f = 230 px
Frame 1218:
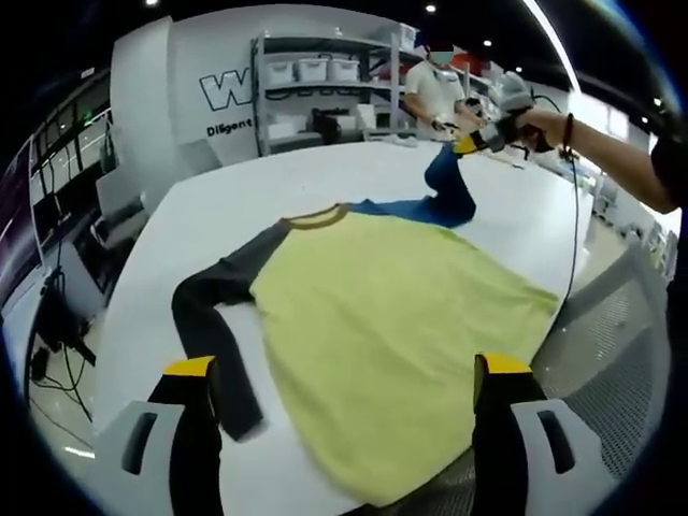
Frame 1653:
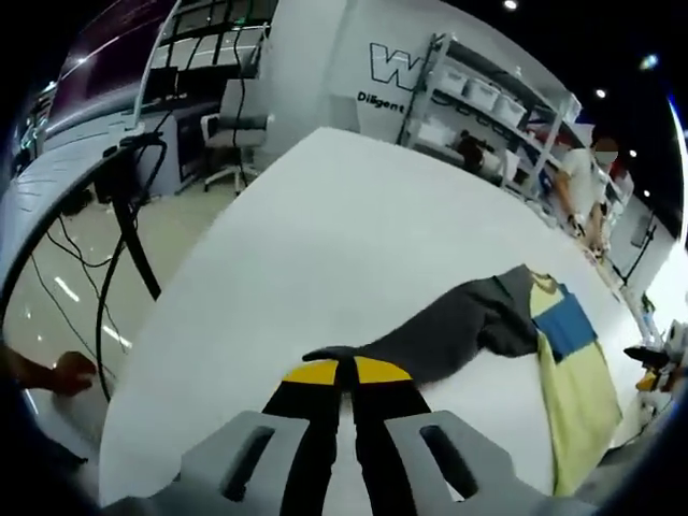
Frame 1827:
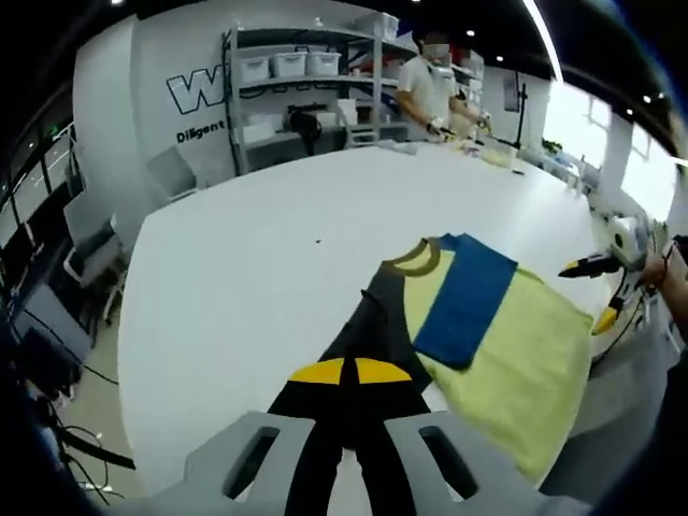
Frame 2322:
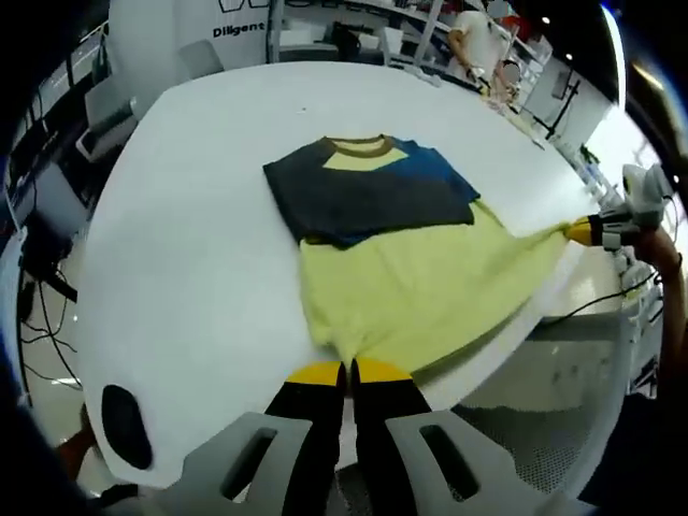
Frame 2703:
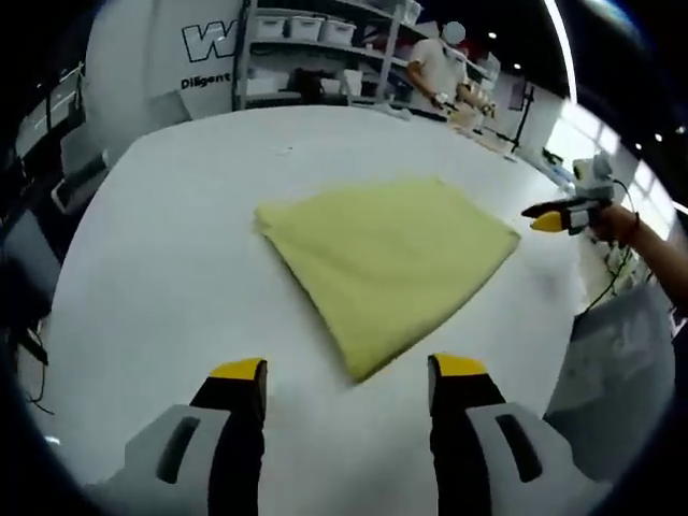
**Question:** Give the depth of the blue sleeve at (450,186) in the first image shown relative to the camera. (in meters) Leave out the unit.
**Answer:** 0.396

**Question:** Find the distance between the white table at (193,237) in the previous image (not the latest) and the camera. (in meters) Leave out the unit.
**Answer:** 0.238

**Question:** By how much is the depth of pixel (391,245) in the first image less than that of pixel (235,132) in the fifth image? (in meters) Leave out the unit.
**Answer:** 0.146

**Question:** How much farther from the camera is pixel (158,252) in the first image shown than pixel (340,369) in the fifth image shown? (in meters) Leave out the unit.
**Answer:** 0.206

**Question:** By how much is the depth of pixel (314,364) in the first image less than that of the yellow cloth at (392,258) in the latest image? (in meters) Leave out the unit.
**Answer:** 0.044

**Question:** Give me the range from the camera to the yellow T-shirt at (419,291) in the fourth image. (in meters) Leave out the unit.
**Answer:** 0.251

